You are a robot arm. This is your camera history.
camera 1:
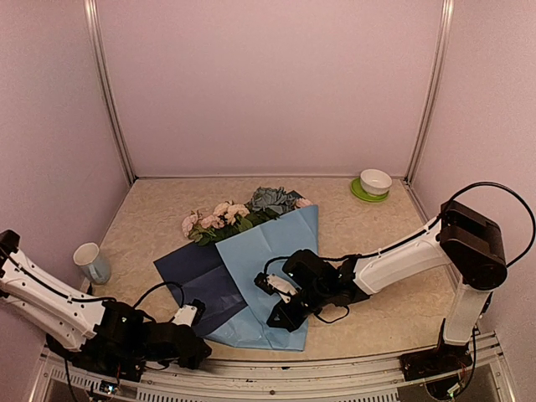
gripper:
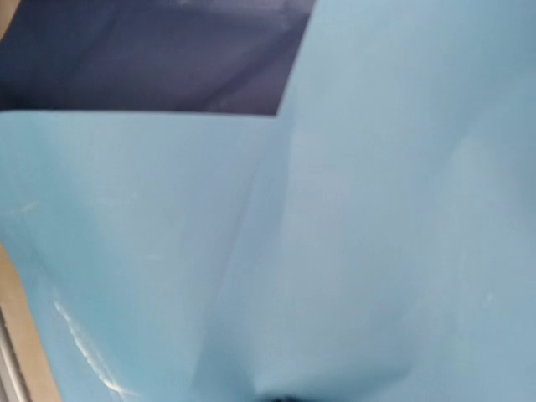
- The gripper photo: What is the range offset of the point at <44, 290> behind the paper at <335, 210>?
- ~47 millimetres
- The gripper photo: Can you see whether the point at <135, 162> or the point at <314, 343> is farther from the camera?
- the point at <135, 162>
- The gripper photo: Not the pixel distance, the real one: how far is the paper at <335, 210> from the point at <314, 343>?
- ~29 millimetres
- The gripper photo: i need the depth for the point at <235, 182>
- ~105 millimetres
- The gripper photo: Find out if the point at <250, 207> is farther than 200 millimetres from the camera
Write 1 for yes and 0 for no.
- 0
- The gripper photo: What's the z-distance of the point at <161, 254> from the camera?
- ~110 millimetres
